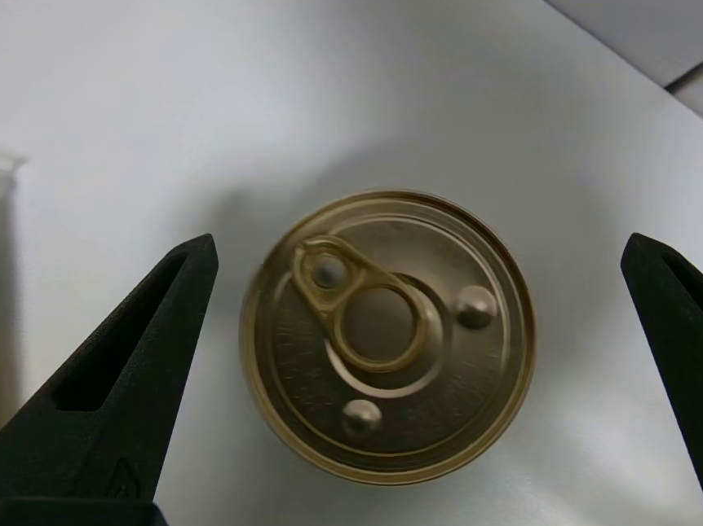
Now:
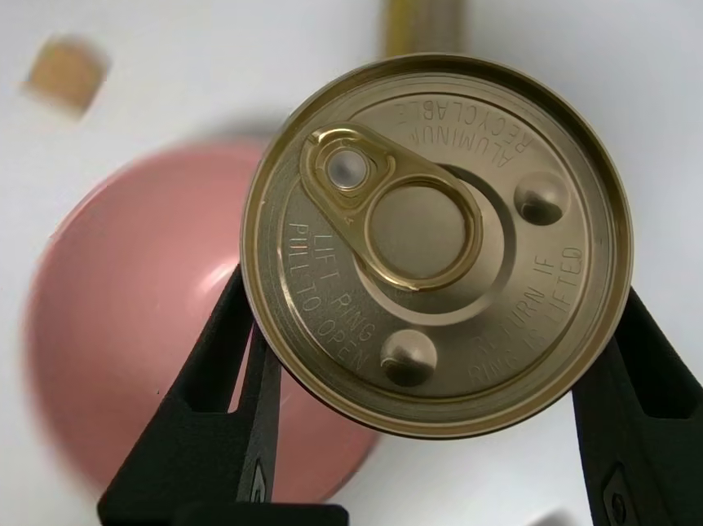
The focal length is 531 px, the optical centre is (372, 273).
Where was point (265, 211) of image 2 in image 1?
moved
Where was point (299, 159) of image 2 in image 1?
moved
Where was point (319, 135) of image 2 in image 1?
moved
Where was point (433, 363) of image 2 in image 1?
moved
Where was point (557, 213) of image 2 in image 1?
moved
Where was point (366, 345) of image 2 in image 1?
moved
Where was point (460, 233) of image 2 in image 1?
moved
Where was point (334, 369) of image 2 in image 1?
on the gripper
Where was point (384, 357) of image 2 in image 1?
moved
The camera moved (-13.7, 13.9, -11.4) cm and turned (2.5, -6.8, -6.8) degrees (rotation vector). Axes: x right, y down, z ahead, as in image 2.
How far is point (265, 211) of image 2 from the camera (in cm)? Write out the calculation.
Match in image 1: it moved, so can't triangulate
Depth by eye ≈ 9.8 cm
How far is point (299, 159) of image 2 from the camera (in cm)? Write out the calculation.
Match in image 1: it moved, so can't triangulate
Depth by eye ≈ 9.8 cm
